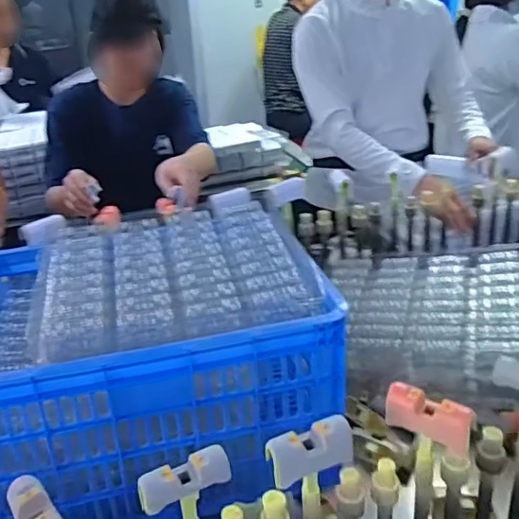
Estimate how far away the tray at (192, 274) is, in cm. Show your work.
Edge pixels: (26, 328), (317, 277)
True size ≈ 40.9 cm
Apparent size = √((317 - 26)² + (328 - 277)²) = 295 px
Focal length ≈ 560 px
Distance = focal length · true size / apparent size = 560 · 40.9 / 295 = 77.6 cm
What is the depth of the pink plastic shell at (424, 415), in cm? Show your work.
Edge pixels: (385, 401), (470, 434)
True size ≈ 8.4 cm
Apparent size = √((470 - 385)² + (434 - 401)²) = 91 px
Distance = focal length · true size / apparent size = 560 · 8.4 / 91 = 51.7 cm
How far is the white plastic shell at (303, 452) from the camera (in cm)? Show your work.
Edge pixels: (266, 459), (350, 427)
True size ≈ 7.8 cm
Apparent size = √((350 - 266)² + (459 - 427)²) = 90 px
Distance = focal length · true size / apparent size = 560 · 7.8 / 90 = 48.5 cm
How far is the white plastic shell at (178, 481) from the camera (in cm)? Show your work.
Edge pixels: (141, 507), (230, 468)
True size ≈ 8.1 cm
Apparent size = √((230 - 141)² + (507 - 468)²) = 97 px
Distance = focal length · true size / apparent size = 560 · 8.1 / 97 = 46.8 cm
